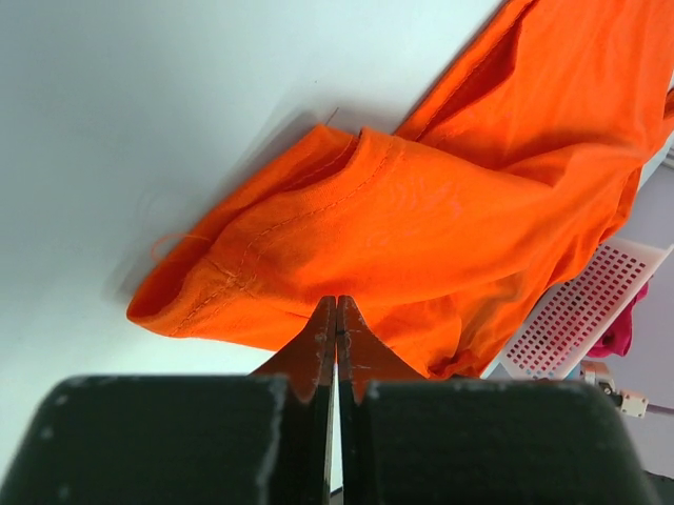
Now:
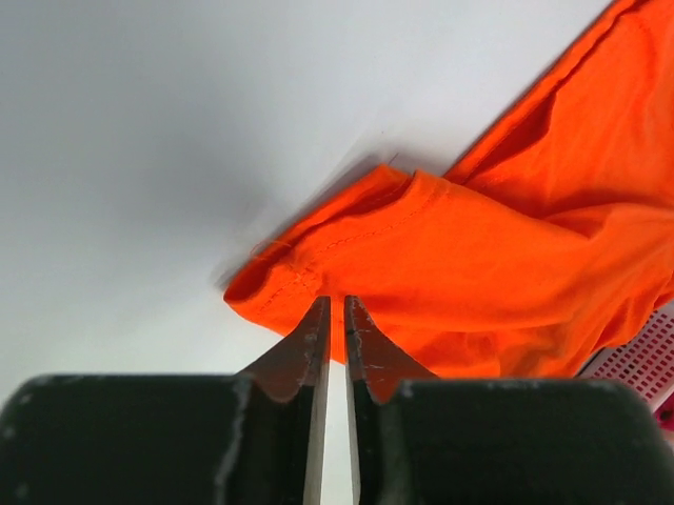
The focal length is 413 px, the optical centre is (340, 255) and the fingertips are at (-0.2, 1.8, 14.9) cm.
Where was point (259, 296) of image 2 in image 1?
[178, 306]
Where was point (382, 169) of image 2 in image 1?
[320, 131]
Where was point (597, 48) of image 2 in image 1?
out of view
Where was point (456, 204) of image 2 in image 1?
[412, 166]
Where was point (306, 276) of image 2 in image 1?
[236, 273]
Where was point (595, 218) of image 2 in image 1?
[557, 164]
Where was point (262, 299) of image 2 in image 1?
[183, 309]
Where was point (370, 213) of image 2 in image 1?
[308, 188]
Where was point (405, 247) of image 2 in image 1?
[356, 223]
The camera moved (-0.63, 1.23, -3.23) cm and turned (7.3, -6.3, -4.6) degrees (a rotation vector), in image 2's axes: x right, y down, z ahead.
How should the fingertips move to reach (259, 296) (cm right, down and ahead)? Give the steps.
In image 1: (178, 306)
Lens distortion: small
Corrected for the turn = (178, 306) rotated by (-7.3, 6.3, 4.6) degrees = (220, 346)
Shift in y = 346 - 296 = 50 px
Pixels from centre = 346 - 255 = 91 px
Depth = (focal length × move down - pixels from centre × move ahead) / shift = (413 × 1.23 - 91 × (-3.23)) / 50 = (507.99 - (-293.93)) / 50 = 801.92 / 50 = 16.0 cm
Right of the camera = (x - centre x) × depth / focal length = (259 - 340) × 16.0 / 413 = -3.1 cm
Down from the camera = (y - centre y) × depth / focal length = (296 - 255) × 16.0 / 413 = 1.6 cm
Offset = (right, down, depth) - fingertips = (-3.1, 1.6, 16.0) - (-0.2, 1.8, 14.9) = (-2.9, -0.2, 1.1) cm
If I closed now, would that point be between the fingertips? maybe
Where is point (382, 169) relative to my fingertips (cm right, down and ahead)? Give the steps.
In image 1: (320, 131)
Lens distortion: small
Corrected for the turn = (320, 131) rotated by (-7.3, 6.3, 4.6) degrees = (373, 187)
Shift in y = 187 - 169 = 18 px
Pixels from centre = 187 - 255 = -68 px
Depth = (focal length × move down - pixels from centre × move ahead) / shift = (413 × 1.23 - (-68) × (-3.23)) / 18 = (507.99 - 219.64) / 18 = 288.35 / 18 = 16.0 cm
Right of the camera = (x - centre x) × depth / focal length = (382 - 340) × 16.0 / 413 = 1.6 cm
Down from the camera = (y - centre y) × depth / focal length = (169 - 255) × 16.0 / 413 = -3.3 cm
Offset = (right, down, depth) - fingertips = (1.6, -3.3, 16.0) - (-0.2, 1.8, 14.9) = (1.8, -5.1, 1.1) cm
If I closed now, would that point be between the fingertips? no
